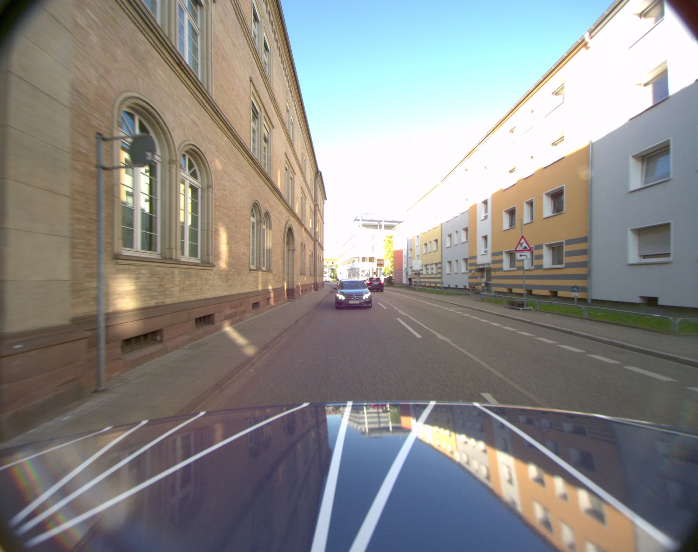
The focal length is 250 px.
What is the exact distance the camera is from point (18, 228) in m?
2.35

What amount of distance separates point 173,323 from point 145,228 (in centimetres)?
193

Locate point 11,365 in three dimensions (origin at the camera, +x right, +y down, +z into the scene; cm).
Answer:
(-311, 80, 225)

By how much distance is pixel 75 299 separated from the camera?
10.6 ft

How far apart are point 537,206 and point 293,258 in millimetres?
15080

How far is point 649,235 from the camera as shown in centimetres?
888

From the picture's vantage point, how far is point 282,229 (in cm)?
1396

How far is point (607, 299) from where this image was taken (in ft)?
33.1

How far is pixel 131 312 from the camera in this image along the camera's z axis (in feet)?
13.3

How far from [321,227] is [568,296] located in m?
27.9

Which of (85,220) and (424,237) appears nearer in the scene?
(85,220)

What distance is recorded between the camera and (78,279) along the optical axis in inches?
128

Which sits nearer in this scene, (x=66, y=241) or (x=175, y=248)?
(x=66, y=241)

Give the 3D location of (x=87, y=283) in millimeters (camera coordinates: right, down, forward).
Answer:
(-3593, 69, 3352)

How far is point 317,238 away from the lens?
28790 millimetres

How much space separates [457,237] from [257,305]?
20839 millimetres

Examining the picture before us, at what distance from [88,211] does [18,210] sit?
3.78ft

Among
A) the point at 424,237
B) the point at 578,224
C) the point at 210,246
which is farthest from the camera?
the point at 424,237

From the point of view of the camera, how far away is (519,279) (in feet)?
49.9

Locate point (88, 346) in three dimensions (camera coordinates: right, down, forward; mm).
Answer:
(-3186, 817, 2979)

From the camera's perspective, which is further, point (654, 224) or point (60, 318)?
point (654, 224)

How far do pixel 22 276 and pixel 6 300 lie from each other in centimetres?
26

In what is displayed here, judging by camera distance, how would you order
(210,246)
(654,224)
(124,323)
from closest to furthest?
(124,323), (210,246), (654,224)
